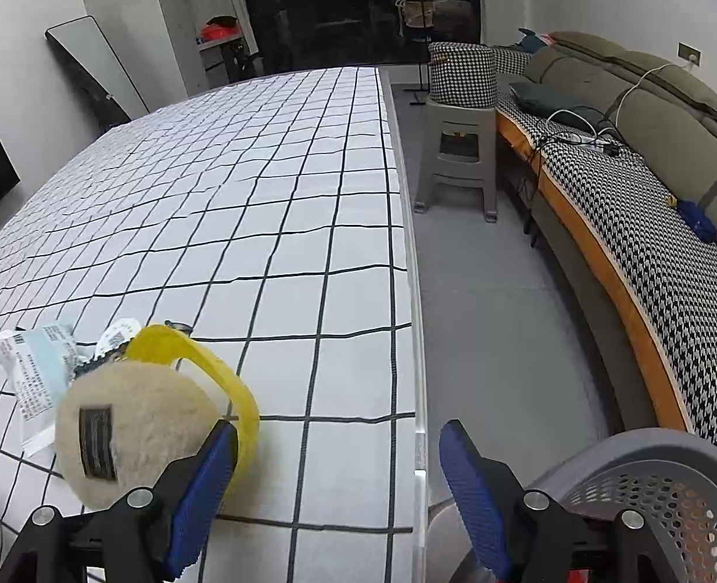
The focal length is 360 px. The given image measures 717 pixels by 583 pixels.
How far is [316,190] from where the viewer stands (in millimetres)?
292

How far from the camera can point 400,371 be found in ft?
0.514

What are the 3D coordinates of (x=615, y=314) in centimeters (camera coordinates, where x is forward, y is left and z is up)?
(74.4, -65.7, -3.0)

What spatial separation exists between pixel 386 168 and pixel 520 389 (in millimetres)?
845

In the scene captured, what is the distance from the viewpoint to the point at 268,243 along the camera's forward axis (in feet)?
0.803

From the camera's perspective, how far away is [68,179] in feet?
1.794

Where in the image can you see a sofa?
(685, 210)

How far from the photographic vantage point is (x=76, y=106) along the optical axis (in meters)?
1.408

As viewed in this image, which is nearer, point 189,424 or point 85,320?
point 189,424

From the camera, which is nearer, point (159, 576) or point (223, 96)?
point (159, 576)

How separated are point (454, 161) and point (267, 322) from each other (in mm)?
1417

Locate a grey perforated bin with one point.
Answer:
(685, 506)

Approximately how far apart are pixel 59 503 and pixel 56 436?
0.083 m

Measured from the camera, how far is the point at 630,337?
2.090ft

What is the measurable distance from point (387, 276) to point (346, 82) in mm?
572

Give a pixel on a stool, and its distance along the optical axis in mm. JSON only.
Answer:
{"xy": [459, 151], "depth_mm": 1438}

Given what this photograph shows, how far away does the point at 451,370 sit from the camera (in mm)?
992

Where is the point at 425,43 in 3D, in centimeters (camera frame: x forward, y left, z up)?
(281.7, -66.4, 242.6)

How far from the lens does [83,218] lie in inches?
14.06
